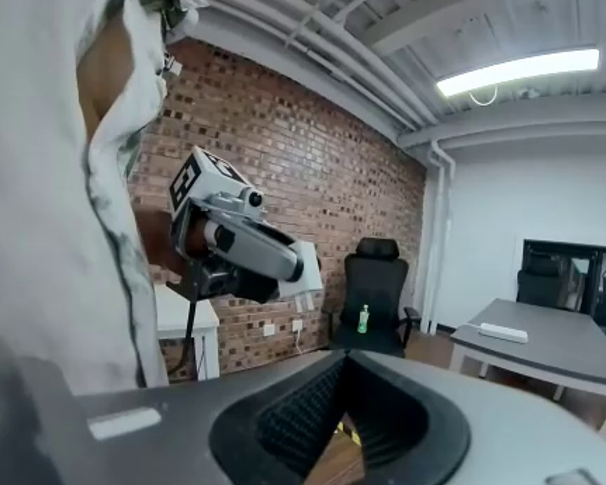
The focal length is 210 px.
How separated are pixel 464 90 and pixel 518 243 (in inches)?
64.47

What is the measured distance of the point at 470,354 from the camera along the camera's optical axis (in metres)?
0.592

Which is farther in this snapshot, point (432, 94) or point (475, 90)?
point (432, 94)

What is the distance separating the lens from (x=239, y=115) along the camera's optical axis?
4.207ft

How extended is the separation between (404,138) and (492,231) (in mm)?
1456

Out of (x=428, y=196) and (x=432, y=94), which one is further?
(x=428, y=196)

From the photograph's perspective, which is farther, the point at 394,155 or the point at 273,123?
the point at 394,155

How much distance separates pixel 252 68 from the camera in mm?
1267

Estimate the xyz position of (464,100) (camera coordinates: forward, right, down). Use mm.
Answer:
(1590, 1616, -1541)

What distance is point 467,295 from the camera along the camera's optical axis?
1.924 meters

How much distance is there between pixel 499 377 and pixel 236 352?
2.090 metres

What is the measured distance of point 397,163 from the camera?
85.25 inches

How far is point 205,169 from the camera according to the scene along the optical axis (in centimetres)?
20.0

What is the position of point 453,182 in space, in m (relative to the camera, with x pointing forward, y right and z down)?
(2.048, 1.726, -0.736)

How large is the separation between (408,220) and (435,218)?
328 mm

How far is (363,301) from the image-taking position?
1470mm

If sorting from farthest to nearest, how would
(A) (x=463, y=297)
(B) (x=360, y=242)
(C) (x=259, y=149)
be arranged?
(A) (x=463, y=297) > (B) (x=360, y=242) > (C) (x=259, y=149)

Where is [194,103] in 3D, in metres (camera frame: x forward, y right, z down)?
(1.131, -0.679, -0.826)

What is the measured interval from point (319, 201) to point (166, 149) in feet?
3.568

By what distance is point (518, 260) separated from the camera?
1500 millimetres

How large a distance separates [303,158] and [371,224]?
935 millimetres

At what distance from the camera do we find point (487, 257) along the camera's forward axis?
178.3cm

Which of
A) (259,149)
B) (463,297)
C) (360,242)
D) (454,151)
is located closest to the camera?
(259,149)
